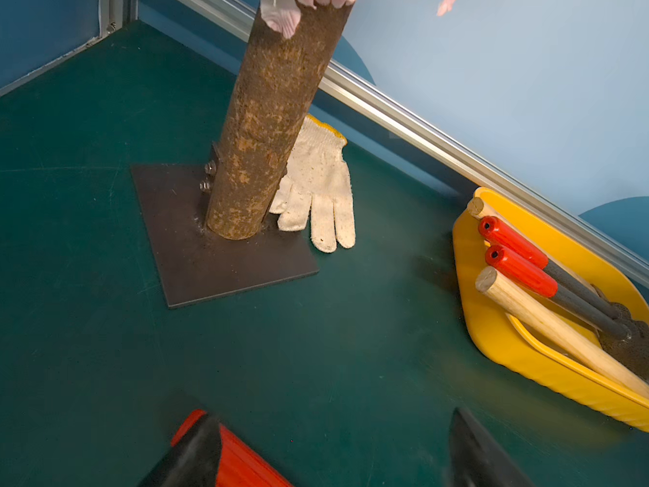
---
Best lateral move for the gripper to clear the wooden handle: left.
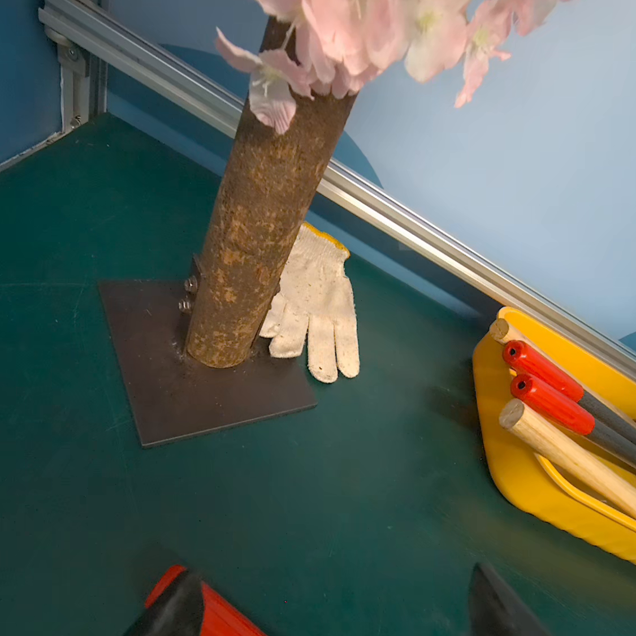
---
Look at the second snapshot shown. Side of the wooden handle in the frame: right.
